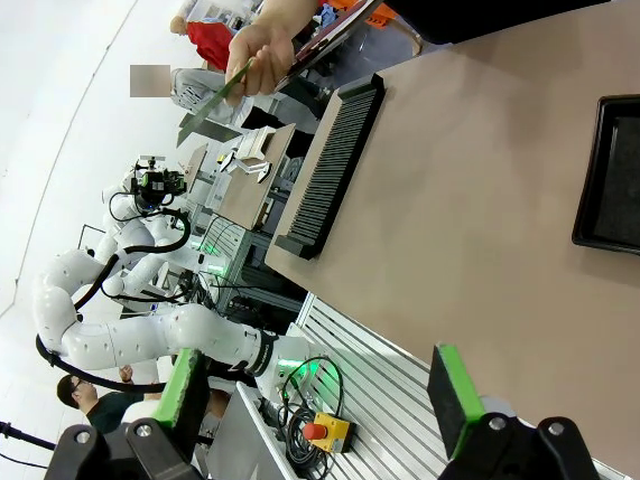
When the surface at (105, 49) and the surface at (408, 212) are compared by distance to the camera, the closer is the surface at (408, 212).
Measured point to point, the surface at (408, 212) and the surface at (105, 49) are 16.9ft apart.
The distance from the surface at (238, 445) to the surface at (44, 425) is 9.6ft.
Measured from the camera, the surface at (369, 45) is 11.3ft away.
